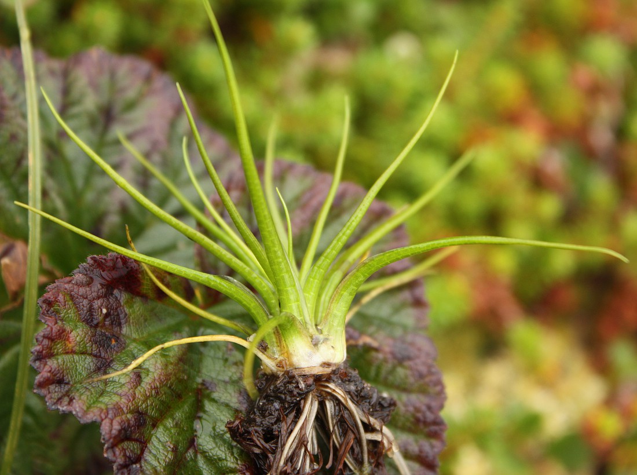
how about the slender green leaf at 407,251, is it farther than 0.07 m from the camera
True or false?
True
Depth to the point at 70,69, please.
0.152 m
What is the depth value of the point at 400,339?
0.142 m
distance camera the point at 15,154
0.141 m
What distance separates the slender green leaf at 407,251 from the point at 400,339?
0.029 m
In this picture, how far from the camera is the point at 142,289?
0.124 m
